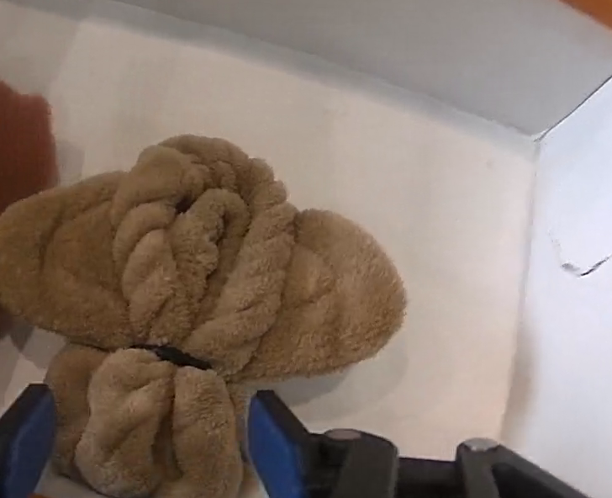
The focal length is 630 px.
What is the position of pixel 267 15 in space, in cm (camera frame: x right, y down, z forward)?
(-1.4, -10.5, 27.4)

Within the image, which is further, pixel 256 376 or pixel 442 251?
pixel 442 251

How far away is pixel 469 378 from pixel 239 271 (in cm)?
13.2

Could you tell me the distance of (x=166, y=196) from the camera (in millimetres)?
203

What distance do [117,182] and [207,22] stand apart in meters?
0.119

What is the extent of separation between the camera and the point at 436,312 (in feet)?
0.933

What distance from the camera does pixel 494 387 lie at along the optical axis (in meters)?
0.281

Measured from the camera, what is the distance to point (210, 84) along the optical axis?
28.7 centimetres

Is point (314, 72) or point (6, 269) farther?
point (314, 72)

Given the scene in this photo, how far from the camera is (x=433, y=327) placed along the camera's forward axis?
282mm

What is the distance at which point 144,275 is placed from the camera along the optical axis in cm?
19.6

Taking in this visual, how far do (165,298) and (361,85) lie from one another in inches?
6.30

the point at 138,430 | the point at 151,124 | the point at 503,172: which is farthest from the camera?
the point at 503,172

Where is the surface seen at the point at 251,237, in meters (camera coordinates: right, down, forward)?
(-0.018, -0.004, 0.211)

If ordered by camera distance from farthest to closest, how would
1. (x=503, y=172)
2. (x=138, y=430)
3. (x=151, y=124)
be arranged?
(x=503, y=172), (x=151, y=124), (x=138, y=430)

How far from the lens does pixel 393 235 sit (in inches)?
11.41

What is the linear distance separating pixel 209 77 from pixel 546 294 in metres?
0.185

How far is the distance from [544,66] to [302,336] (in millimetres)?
165

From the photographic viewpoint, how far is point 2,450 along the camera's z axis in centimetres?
8.5

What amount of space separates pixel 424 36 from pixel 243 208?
12.2 cm

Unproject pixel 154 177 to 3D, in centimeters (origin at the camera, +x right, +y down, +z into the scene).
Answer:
(-4.9, -2.3, 20.2)

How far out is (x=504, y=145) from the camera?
31.7cm

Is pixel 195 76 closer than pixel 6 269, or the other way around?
pixel 6 269
